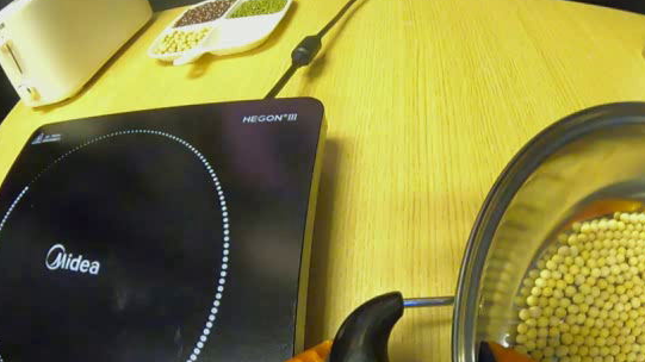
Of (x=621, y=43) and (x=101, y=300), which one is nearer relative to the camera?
(x=101, y=300)

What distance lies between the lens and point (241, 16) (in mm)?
402

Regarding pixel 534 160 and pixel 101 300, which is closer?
pixel 534 160

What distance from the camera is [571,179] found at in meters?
0.16

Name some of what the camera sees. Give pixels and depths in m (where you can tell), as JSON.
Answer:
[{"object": "black induction cooktop", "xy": [126, 266], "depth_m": 0.173}, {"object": "divided dish", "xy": [222, 22], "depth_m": 0.395}, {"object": "cream toaster", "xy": [67, 33]}]

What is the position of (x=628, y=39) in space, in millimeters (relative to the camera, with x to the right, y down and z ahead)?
(348, -200, 314)

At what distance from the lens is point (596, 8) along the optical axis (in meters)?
0.36

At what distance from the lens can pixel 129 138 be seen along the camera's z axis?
0.23 meters

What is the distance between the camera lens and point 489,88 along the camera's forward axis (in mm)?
280

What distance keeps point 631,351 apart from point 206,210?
0.776 ft

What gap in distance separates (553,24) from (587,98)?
0.503ft

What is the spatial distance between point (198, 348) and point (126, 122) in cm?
18.5

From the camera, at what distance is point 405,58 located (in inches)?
12.56

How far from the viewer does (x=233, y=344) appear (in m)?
0.14

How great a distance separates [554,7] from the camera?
0.37 m

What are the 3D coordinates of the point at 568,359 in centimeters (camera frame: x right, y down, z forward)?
(11.5, 10.2, 13.9)

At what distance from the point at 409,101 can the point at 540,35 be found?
19.8 centimetres
